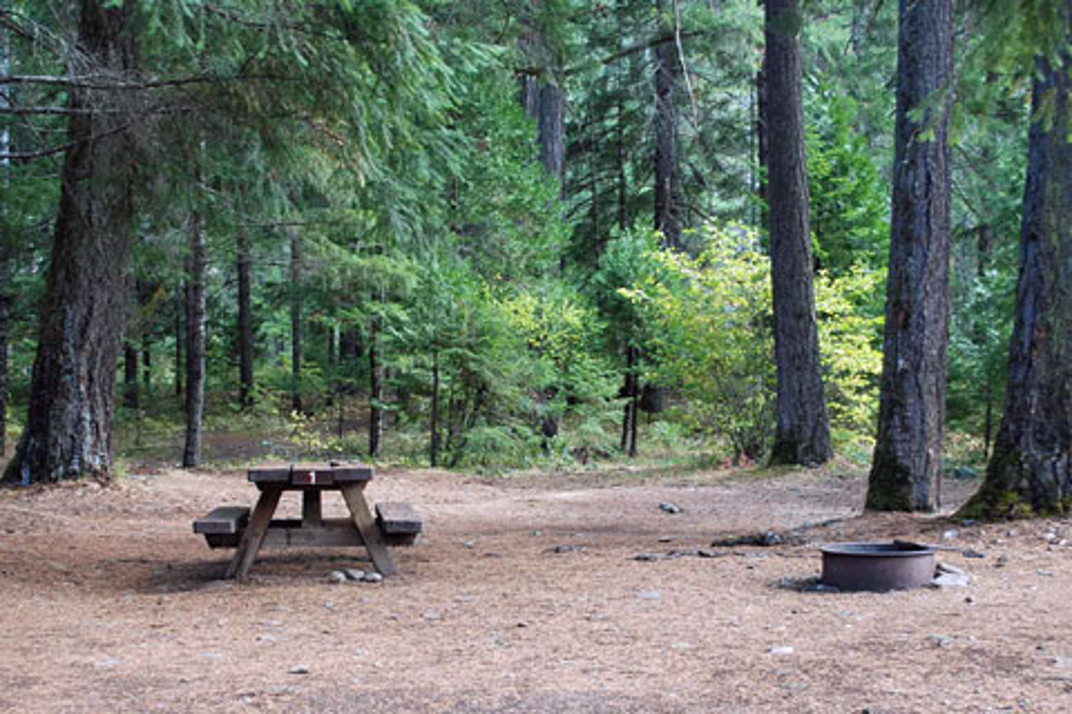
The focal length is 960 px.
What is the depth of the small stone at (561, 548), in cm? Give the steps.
Edge pixels: (544, 551), (583, 546)
Real span ~ 29.9 cm
Apparent span = sqrt((583 - 544)**2 + (551 - 546)**2) = 39 px
Distance = focal length * real span / apparent span = 960 * 29.9 / 39 = 736.0 cm
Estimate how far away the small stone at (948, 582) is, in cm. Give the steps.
Edge pixels: (931, 581), (969, 581)
Real span ~ 20.0 cm
Apparent span = 969 - 931 = 38 px
Distance = focal length * real span / apparent span = 960 * 20.0 / 38 = 505.3 cm
